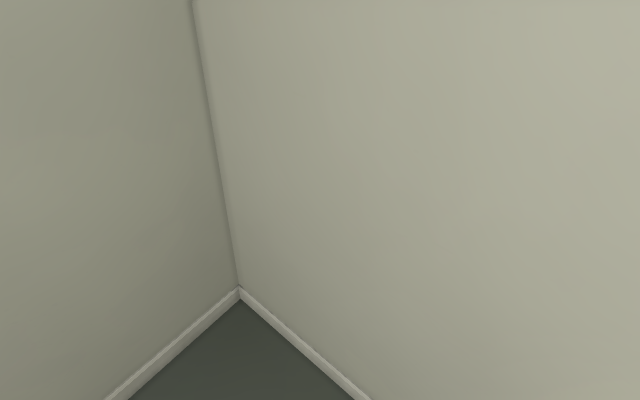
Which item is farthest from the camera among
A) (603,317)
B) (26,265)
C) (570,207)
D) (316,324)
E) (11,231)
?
(316,324)

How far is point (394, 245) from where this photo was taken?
2.000 feet

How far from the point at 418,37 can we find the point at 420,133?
0.134 metres

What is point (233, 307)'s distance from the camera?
1.373 metres

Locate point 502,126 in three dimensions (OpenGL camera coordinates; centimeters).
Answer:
(24.0, 9.7, -38.1)

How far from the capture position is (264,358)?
48.05 inches

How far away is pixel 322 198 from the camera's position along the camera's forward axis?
2.227 ft

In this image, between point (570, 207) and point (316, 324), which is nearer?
point (570, 207)

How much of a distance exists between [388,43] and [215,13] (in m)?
0.397

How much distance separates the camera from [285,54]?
21.25 inches

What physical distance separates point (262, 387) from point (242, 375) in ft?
0.310

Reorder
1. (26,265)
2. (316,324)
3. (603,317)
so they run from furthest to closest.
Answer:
(316,324)
(26,265)
(603,317)

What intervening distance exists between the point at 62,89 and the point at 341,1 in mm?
514

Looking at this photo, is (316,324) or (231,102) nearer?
(231,102)

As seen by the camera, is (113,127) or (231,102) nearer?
(113,127)

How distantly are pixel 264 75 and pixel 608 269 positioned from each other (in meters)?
0.647

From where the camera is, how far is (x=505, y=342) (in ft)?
1.819

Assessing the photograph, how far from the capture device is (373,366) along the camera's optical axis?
3.070 feet

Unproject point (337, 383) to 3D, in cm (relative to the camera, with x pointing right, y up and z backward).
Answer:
(7.1, -74.1, -116.9)

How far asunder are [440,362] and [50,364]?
100.8 centimetres

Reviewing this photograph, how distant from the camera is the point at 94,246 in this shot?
0.708m

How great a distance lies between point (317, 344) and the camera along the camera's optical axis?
1.134 m

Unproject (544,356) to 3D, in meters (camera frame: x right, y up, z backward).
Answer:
(0.400, -0.279, -0.516)
